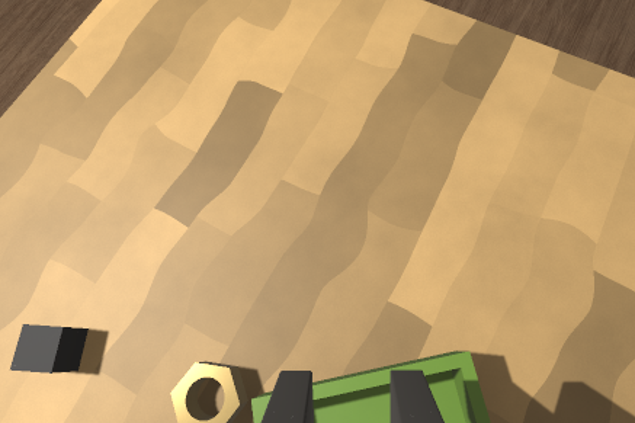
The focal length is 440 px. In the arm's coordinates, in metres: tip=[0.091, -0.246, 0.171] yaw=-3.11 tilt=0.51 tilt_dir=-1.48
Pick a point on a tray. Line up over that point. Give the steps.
Tray: at (365, 413)
Going straight down, the gripper lands at: (357, 378)
Offset right in the picture ~ 0.003 m
Offset up in the picture ~ -0.018 m
Picture right, in the arm's axes = (cos(yaw), sin(yaw)) = (cos(-3.11), sin(-3.11)) = (-1.000, -0.032)
Picture up, in the arm's axes = (-sin(yaw), cos(yaw)) = (0.032, -1.000)
Move = offset right * picture right + offset up * picture up = 0.003 * (-1.000, -0.032) + (-0.018) * (0.032, -1.000) = (-0.004, 0.018) m
Target = tip + move = (0.091, -0.246) + (-0.004, 0.018) = (0.087, -0.228) m
Distance to move = sqrt((-0.004)**2 + 0.018**2) = 0.018 m
Lined up already (within 0.02 m)? 0.018 < 0.02, so yes
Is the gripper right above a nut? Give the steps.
Nut: at (191, 404)
Going straight down, the gripper lands at: (357, 378)
Offset right in the picture ~ -0.087 m
Offset up in the picture ~ -0.013 m
Picture right, in the arm's axes = (cos(yaw), sin(yaw)) = (cos(-3.11), sin(-3.11)) = (-1.000, -0.032)
Picture up, in the arm's axes = (-sin(yaw), cos(yaw)) = (0.032, -1.000)
Move = offset right * picture right + offset up * picture up = -0.087 * (-1.000, -0.032) + (-0.013) * (0.032, -1.000) = (0.087, 0.016) m
Target = tip + move = (0.091, -0.246) + (0.087, 0.016) = (0.178, -0.230) m
Distance to move = sqrt(0.087**2 + 0.016**2) = 0.088 m
Lined up (within 0.02 m)? 0.088 >= 0.02, so no
